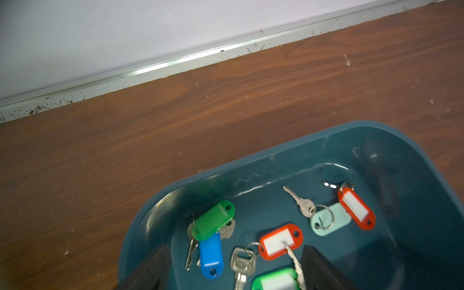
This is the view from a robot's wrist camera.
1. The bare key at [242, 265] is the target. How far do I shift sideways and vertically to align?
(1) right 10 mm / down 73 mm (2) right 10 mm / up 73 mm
(1) right 10 mm / down 73 mm
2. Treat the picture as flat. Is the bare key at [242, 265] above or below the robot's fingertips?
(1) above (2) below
(2) below
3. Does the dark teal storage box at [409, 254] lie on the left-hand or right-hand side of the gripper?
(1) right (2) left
(1) right
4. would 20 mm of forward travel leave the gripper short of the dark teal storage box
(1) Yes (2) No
(1) Yes
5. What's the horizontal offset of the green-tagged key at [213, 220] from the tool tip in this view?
left 19 mm
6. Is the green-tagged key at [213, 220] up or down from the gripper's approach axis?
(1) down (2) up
(1) down
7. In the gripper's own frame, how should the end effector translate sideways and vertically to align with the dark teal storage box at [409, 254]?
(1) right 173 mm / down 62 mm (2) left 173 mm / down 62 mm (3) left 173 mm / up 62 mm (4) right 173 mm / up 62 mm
(1) right 173 mm / down 62 mm
